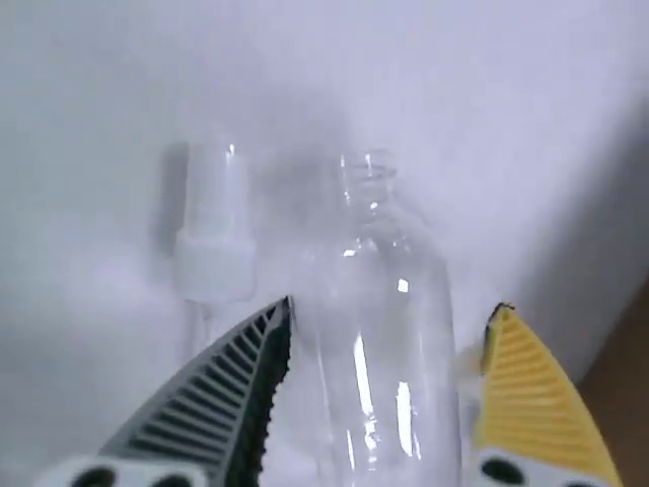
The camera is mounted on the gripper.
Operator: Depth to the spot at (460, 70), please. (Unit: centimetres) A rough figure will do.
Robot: 13 centimetres.
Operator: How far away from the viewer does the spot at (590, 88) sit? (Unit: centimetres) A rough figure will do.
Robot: 13 centimetres.
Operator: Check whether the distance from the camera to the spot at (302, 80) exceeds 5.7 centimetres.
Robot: Yes.
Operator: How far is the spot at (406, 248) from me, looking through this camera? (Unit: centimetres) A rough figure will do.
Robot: 14 centimetres.
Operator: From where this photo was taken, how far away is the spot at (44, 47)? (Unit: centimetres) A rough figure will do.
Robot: 12 centimetres.
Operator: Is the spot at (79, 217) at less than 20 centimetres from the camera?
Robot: Yes.
